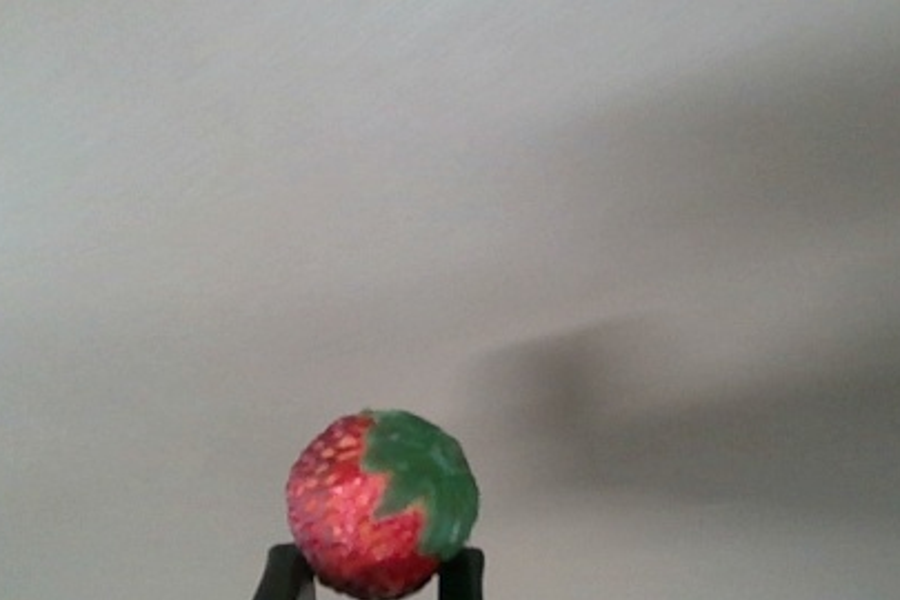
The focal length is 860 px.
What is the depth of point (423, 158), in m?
0.212
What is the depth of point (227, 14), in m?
0.216
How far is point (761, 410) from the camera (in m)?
0.204
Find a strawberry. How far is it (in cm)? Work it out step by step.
Position in the image: (381, 507)
Edges: (311, 567), (449, 435)
Span in the image = sqrt((449 - 311)^2 + (567 - 435)^2) = 191 px
Actual span ≈ 3.4 cm
Depth = focal length * actual span / span in the image = 860 * 3.4 / 191 = 15.3 cm
